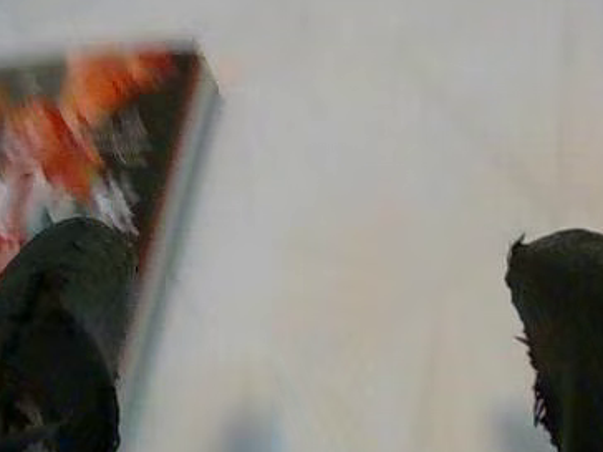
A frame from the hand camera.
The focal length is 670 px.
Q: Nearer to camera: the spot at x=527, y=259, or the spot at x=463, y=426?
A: The spot at x=527, y=259
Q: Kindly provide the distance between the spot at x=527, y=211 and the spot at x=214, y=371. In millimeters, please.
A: 101 millimeters
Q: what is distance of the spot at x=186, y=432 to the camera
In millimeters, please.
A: 181 millimeters
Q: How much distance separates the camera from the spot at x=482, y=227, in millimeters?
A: 198 millimeters
